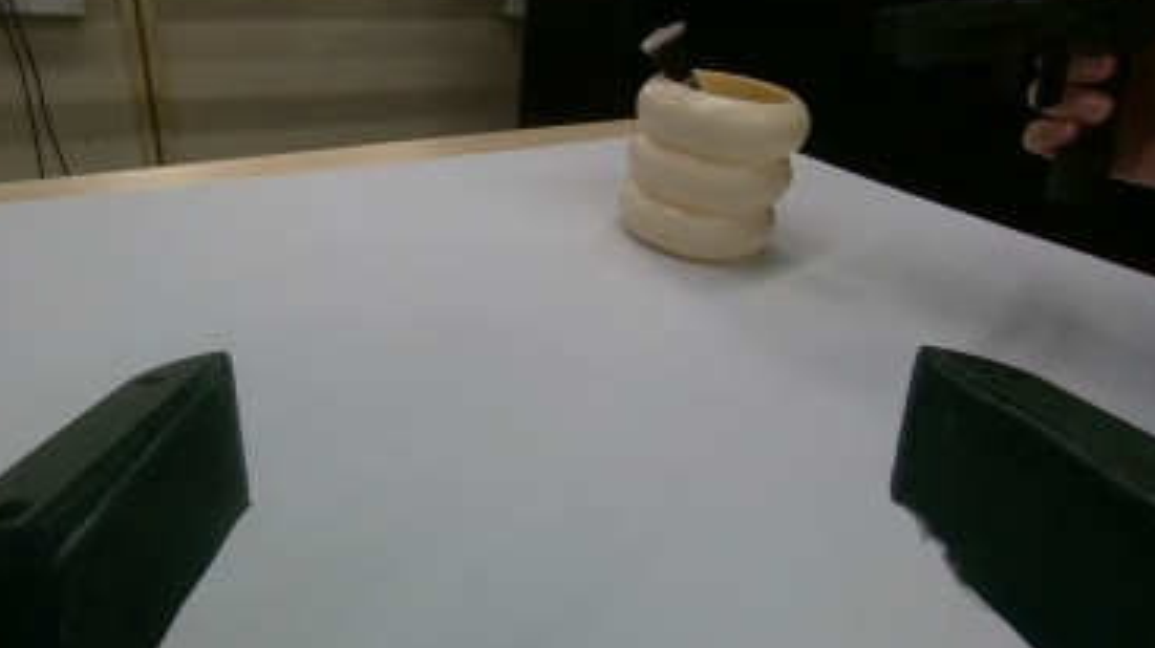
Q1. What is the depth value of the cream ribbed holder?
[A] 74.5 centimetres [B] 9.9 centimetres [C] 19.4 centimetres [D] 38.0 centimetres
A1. D

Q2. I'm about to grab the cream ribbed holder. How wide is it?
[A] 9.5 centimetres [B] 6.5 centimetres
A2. A

